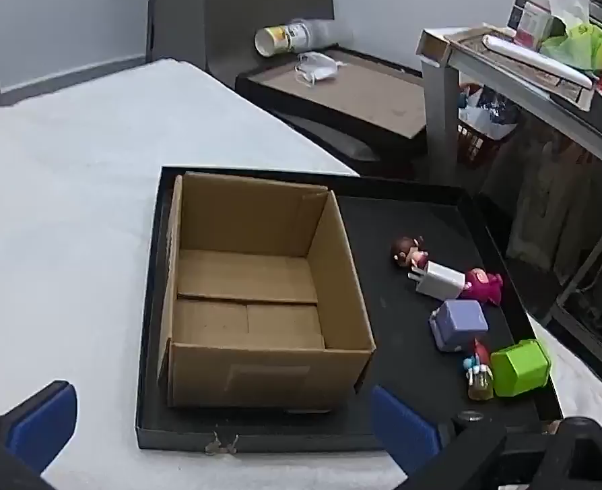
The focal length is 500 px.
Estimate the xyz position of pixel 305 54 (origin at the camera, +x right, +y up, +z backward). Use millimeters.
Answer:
(19, 421, -1062)

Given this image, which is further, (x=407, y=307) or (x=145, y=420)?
(x=407, y=307)

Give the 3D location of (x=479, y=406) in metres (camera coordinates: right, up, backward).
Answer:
(0.186, -0.159, -0.470)

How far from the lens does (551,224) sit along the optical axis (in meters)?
0.85

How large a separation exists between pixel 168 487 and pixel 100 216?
335 millimetres

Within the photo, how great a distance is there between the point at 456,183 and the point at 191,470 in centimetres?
75.8

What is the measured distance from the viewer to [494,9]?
36.70 inches

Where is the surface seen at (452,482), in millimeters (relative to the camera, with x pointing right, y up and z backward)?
(26, -38, -73)

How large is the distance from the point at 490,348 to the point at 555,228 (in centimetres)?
43.8

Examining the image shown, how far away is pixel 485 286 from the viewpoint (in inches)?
21.67

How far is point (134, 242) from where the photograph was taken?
53.5 cm

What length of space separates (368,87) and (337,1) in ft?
1.07

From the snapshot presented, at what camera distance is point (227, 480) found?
36.0cm

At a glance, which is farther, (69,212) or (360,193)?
(360,193)

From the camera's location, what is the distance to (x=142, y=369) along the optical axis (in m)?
0.40

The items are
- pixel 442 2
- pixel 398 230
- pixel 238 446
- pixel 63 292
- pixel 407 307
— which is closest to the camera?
pixel 238 446

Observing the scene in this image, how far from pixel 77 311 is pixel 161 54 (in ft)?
5.19

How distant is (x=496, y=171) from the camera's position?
3.568 feet

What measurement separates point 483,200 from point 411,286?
0.62 meters

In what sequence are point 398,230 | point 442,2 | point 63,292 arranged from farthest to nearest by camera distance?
point 442,2 → point 398,230 → point 63,292

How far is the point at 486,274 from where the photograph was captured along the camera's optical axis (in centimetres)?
56.4

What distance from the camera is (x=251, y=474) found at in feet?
1.21

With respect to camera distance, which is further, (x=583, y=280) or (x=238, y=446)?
(x=583, y=280)
